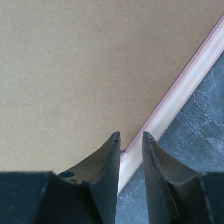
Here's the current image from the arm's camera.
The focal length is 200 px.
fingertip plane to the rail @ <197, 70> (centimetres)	5.8
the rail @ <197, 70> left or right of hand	right
